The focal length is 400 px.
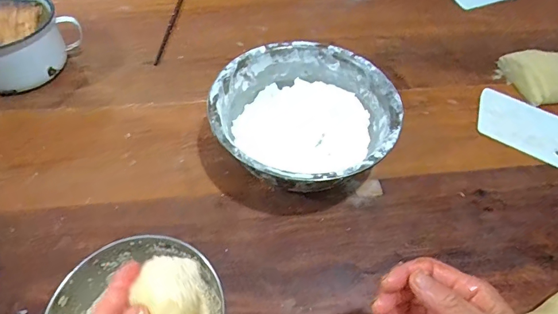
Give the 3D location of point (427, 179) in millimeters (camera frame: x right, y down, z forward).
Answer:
(190, 29, 508)

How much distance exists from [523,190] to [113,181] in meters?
0.509

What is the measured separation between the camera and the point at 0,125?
20.31 inches

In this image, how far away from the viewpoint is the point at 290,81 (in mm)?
569

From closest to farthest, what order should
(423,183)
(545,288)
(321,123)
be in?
1. (545,288)
2. (423,183)
3. (321,123)

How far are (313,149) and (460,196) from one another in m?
0.193

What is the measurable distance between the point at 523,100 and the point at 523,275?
0.295 m

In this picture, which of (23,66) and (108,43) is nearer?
(23,66)

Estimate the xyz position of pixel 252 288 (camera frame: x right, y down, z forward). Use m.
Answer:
(-0.027, 0.135, 0.407)

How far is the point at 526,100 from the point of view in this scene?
60.5cm

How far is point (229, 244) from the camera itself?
1.404 ft

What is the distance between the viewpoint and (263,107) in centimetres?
56.2

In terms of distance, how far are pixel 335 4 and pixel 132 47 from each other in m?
0.342

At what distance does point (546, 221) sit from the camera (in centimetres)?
47.4

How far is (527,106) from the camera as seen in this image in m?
0.593

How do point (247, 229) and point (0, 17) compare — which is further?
point (0, 17)

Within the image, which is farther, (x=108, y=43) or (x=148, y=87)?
(x=108, y=43)

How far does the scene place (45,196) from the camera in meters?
0.471

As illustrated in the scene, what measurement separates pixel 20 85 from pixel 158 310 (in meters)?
0.497

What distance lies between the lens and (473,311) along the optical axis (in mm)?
256

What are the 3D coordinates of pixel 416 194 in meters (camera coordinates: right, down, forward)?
(0.168, 0.046, 0.488)

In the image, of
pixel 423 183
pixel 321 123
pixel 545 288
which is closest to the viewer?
pixel 545 288

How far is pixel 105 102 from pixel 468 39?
616mm
